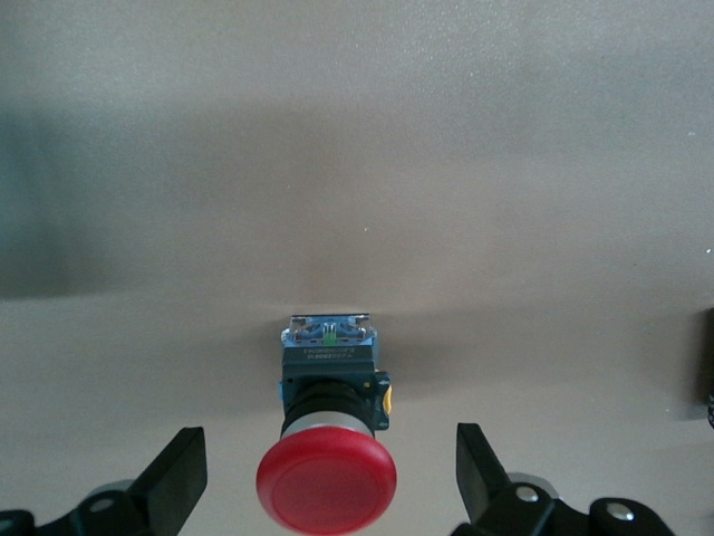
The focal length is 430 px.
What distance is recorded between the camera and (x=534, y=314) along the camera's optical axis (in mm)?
185

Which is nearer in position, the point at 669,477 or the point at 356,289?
the point at 356,289

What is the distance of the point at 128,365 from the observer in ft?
0.609

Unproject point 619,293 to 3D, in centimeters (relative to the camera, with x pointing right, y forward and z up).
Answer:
(11.0, 18.3, -0.9)

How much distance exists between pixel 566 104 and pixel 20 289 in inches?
8.58

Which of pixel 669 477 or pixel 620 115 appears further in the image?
pixel 669 477

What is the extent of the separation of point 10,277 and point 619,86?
0.779 feet

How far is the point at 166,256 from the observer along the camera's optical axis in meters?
0.167

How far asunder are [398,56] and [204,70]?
2.54 inches

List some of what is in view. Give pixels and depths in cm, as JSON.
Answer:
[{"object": "red button", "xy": [326, 486], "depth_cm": 12.5}]

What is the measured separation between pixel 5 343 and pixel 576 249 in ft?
0.782

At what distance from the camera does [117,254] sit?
0.543ft

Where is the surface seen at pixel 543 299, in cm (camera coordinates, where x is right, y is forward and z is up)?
(7.7, 18.2, -1.1)

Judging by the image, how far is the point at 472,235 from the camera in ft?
0.555

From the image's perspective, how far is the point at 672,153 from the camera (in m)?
0.160

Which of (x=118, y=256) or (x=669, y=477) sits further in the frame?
(x=669, y=477)

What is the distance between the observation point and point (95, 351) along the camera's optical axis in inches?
7.16

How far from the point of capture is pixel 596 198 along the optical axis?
6.52 inches
